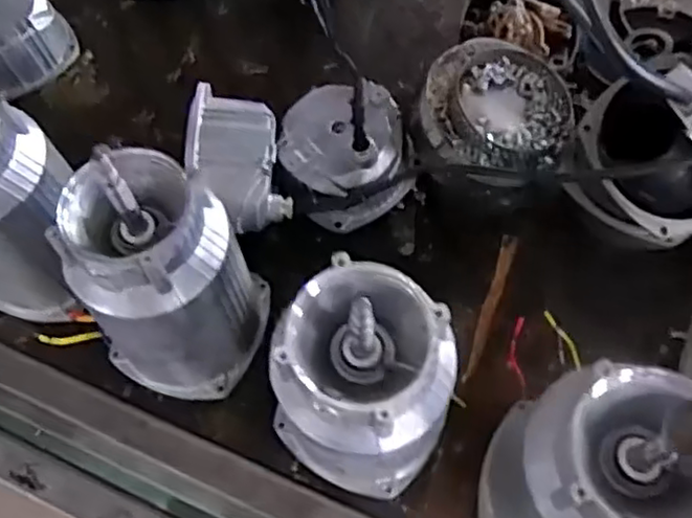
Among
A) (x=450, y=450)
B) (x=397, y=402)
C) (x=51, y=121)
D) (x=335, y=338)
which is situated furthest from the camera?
(x=51, y=121)

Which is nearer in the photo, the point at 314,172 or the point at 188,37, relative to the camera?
the point at 314,172

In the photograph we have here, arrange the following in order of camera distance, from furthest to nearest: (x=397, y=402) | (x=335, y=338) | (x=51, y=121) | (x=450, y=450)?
(x=51, y=121)
(x=450, y=450)
(x=335, y=338)
(x=397, y=402)

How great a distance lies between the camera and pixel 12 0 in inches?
30.02

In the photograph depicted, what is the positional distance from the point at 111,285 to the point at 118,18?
0.483 metres

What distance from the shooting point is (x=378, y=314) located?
0.446 m

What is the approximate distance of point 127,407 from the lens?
2.052ft

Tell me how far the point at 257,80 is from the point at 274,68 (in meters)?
0.027

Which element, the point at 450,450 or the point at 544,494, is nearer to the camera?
the point at 544,494

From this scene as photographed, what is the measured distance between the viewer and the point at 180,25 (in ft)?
2.704

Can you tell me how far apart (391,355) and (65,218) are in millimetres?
235

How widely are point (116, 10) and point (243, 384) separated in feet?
1.621

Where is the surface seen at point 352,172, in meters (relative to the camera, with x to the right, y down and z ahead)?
(0.006, -0.080, 0.641)

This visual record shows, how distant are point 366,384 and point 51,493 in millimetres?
333

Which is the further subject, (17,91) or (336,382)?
(17,91)

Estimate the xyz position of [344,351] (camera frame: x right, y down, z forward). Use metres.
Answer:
(-0.001, 0.058, 0.443)

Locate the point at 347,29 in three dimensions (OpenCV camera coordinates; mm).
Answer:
(1, -263, 791)

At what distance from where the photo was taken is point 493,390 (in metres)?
0.607

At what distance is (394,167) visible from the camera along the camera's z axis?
0.652 m

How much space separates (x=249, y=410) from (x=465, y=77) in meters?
0.357

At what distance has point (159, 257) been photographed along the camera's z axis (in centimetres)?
45.1

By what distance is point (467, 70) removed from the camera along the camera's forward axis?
25.26 inches

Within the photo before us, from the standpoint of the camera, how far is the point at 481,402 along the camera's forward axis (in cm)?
60.6
